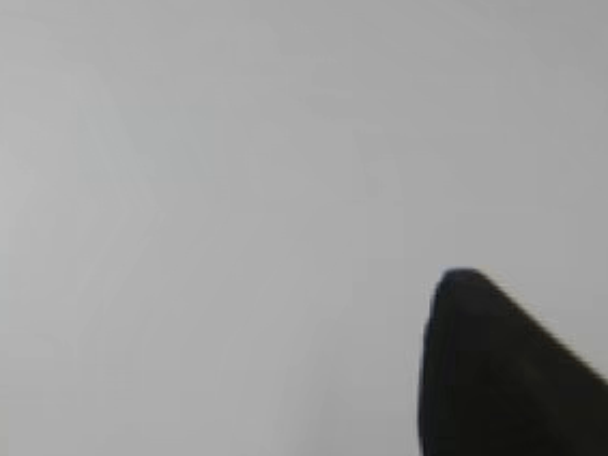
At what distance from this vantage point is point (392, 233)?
0.339 m

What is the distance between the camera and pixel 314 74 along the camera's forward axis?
1.156 ft

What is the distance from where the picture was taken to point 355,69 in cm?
35.5

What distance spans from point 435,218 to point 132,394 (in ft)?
0.361

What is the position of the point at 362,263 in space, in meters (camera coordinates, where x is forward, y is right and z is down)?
(0.335, 0.018, 0.011)

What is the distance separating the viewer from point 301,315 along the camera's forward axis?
1.073 feet

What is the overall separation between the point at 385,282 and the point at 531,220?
0.174 feet

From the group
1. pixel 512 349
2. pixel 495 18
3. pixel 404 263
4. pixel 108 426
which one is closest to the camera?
pixel 512 349

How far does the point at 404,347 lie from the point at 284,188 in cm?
6.2

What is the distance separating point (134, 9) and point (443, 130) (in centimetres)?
11.2

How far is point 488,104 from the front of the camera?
0.358 m

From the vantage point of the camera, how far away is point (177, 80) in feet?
1.132

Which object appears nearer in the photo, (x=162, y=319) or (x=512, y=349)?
(x=512, y=349)

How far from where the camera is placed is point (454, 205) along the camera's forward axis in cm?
34.5

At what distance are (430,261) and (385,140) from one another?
0.042m

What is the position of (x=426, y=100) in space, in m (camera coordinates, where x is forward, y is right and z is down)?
(0.355, 0.041, -0.043)

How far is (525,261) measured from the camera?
34.2 centimetres

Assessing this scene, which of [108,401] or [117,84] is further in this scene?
[117,84]

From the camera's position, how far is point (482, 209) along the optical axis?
13.61 inches

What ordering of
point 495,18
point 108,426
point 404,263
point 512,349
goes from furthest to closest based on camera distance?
point 495,18 > point 404,263 > point 108,426 > point 512,349

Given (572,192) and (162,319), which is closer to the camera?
(162,319)

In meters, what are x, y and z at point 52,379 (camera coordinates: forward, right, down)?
(0.311, -0.074, 0.045)

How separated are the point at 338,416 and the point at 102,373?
71 mm
